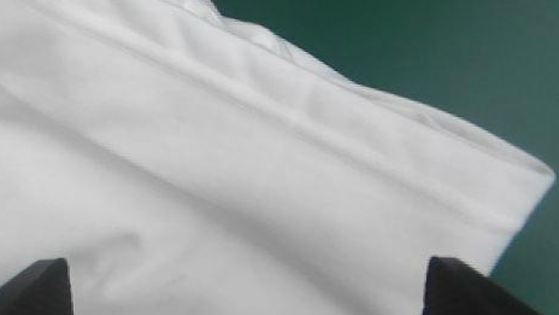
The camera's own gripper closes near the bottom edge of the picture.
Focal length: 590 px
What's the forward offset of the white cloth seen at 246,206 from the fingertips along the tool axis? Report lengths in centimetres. 11.6 centimetres more.
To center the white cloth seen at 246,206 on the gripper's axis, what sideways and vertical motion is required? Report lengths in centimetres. Move the gripper 0.2 centimetres to the right and 3.7 centimetres down.
